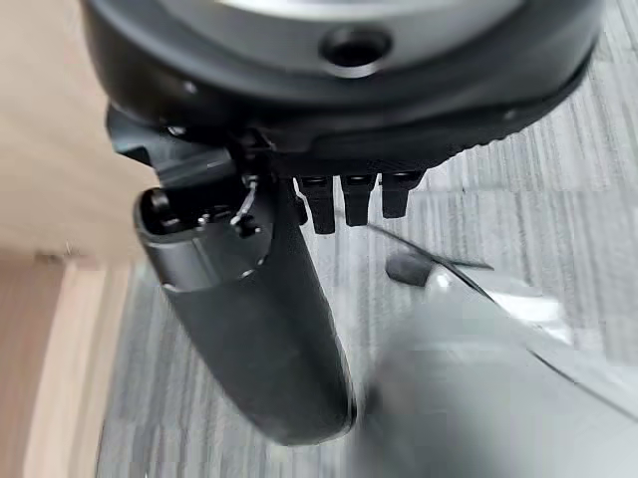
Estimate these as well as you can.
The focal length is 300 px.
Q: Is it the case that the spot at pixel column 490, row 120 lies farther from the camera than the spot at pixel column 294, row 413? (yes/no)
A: No.
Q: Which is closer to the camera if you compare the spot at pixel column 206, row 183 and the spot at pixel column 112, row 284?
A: The spot at pixel column 206, row 183.
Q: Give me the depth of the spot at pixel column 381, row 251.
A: About 62.8 centimetres.
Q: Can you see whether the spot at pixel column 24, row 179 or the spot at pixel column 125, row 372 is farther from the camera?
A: The spot at pixel column 125, row 372.
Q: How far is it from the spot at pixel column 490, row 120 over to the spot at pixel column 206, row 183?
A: About 5.5 centimetres.
